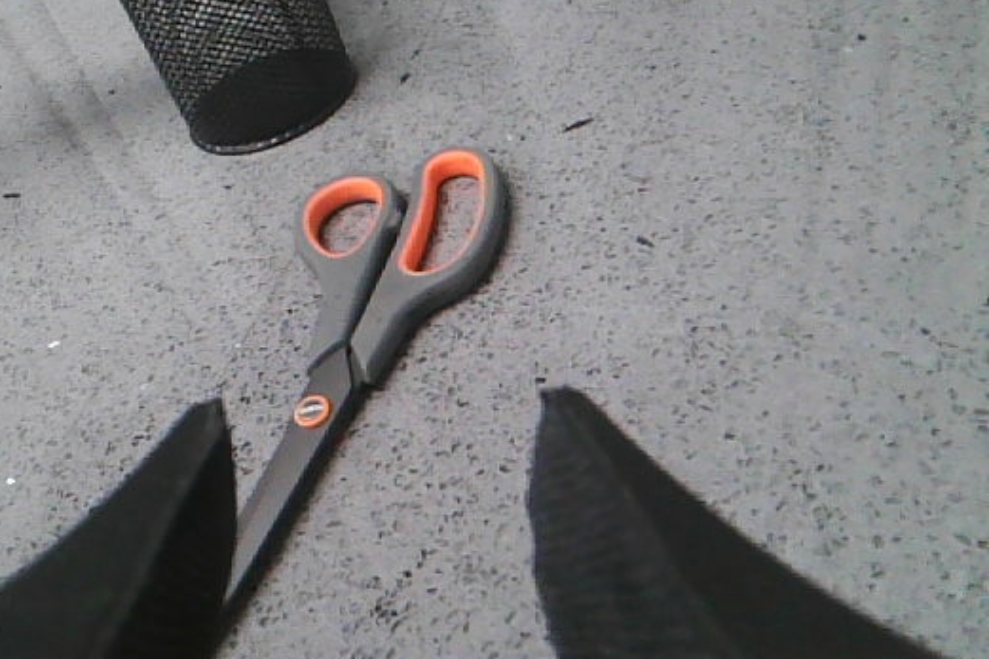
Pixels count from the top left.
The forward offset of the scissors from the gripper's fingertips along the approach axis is 17.1 cm.
